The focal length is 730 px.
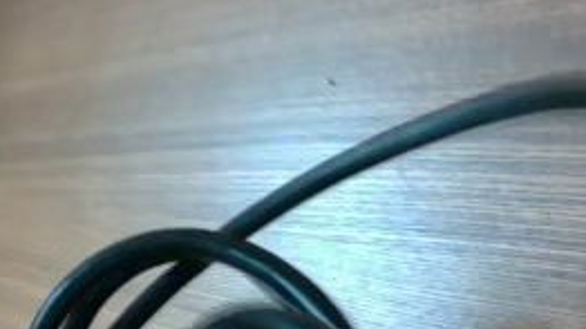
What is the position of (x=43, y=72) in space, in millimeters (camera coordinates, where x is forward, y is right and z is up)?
(548, -194, 72)

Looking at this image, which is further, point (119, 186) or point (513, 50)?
point (119, 186)

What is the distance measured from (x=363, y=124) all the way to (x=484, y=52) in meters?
0.063

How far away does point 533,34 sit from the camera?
327 millimetres

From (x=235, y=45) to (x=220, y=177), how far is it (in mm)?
80

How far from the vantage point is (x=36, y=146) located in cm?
52.6

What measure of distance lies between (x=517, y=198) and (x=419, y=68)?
0.262 ft

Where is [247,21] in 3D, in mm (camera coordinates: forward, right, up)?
(429, -28, 83)

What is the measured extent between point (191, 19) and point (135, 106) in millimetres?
67

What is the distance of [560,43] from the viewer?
31.9 centimetres

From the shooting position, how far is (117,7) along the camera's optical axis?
510mm

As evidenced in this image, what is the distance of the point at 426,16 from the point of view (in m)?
0.360

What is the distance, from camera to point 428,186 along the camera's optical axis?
13.21 inches

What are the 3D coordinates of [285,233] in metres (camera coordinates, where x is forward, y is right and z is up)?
(0.373, -0.005, -0.036)

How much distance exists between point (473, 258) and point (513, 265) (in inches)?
0.66

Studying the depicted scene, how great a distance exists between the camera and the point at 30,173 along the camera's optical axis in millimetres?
524

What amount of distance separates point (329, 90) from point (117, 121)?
0.165m

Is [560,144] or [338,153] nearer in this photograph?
[560,144]

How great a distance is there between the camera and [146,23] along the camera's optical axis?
48.6 centimetres

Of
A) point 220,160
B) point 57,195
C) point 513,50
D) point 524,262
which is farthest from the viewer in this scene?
point 57,195

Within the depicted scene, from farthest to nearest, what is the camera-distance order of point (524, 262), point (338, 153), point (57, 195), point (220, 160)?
point (57, 195) > point (220, 160) > point (338, 153) > point (524, 262)

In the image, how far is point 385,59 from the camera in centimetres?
36.7

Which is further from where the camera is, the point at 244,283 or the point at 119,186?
the point at 119,186
